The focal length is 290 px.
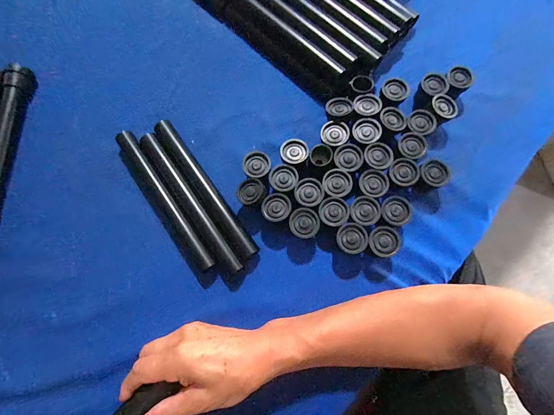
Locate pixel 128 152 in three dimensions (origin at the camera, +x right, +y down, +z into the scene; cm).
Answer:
(-19.8, -7.4, 38.8)

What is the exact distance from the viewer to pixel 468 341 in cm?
26.5

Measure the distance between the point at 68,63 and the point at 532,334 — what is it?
2.130 feet

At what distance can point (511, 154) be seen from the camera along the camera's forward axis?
402mm

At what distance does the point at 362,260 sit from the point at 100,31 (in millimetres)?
521

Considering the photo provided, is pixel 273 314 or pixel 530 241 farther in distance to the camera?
pixel 530 241

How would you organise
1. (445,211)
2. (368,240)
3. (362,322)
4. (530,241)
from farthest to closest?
(530,241)
(445,211)
(368,240)
(362,322)

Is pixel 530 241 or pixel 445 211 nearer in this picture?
pixel 445 211

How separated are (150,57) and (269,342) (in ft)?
1.429

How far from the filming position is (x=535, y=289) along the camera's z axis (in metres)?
1.001

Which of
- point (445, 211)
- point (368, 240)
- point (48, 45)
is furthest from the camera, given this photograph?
point (48, 45)

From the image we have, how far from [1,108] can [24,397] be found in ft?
1.251

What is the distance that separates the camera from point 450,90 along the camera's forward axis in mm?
384

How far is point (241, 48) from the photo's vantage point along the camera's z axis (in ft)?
1.457

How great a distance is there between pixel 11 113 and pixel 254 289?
1.381 ft

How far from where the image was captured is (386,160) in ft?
1.179

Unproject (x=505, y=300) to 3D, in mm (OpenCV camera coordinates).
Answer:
(206, 84, 263)

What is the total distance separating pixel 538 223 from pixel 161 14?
4.219 feet

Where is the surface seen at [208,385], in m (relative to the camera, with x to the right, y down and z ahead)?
(-0.060, 0.155, 0.254)

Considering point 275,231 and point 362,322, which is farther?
point 275,231

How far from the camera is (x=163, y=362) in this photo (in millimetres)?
250

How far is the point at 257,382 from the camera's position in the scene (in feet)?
0.883

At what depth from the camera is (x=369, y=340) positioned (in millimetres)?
281
